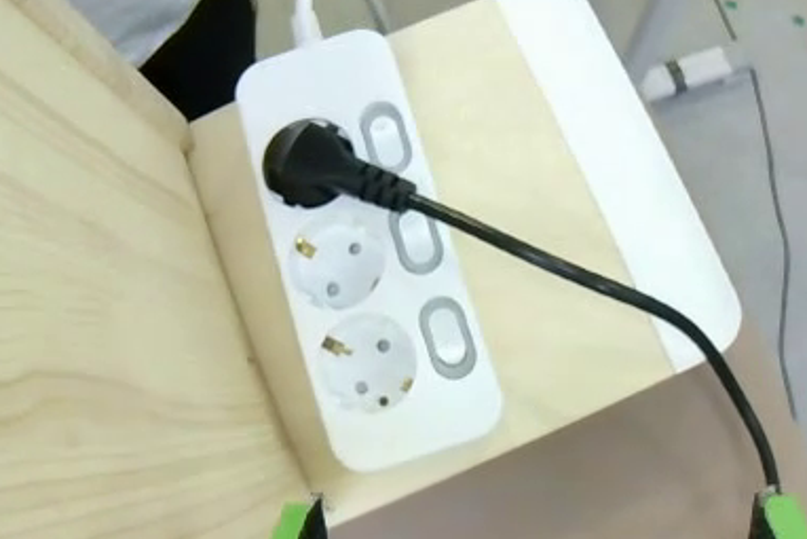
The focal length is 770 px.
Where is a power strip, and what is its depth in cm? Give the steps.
Location: (374, 250)
Edge pixels: (281, 277), (442, 226)
Size in the image = sqrt((442 - 281)^2 + (277 - 226)^2) = 169 px
True size ≈ 6.7 cm
Depth = focal length * true size / size in the image = 770 * 6.7 / 169 = 30.5 cm
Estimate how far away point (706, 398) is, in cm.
38.1
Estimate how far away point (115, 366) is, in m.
0.183
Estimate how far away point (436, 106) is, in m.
0.341
